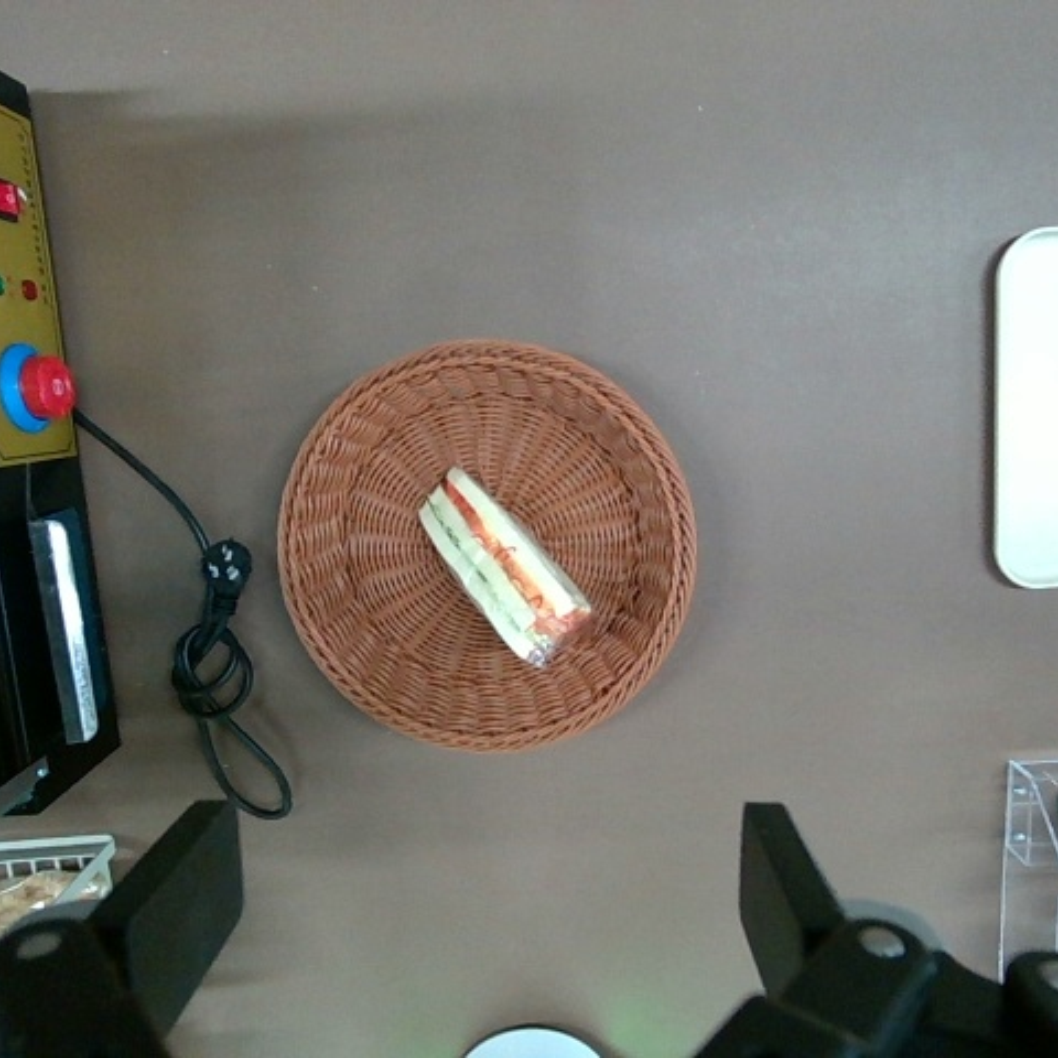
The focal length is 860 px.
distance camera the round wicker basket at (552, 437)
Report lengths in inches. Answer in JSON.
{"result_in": 24.5}
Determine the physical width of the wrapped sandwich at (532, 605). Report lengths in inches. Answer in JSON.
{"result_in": 2.2}
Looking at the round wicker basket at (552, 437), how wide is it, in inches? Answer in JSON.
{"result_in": 11.4}
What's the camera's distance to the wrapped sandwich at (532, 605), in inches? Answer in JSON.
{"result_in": 21.2}
